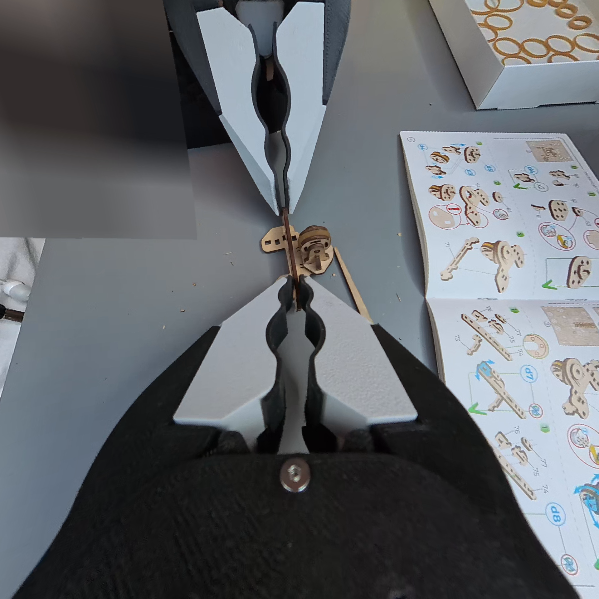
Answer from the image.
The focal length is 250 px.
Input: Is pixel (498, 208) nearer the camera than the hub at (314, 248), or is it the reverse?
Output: The hub at (314, 248)
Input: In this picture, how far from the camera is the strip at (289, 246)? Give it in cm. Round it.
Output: 17 centimetres
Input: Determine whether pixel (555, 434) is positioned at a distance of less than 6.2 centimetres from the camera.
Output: No
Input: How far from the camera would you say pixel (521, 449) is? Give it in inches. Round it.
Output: 5 inches
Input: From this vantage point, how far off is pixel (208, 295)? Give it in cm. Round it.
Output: 17 centimetres
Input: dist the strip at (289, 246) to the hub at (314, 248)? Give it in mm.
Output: 20 millimetres
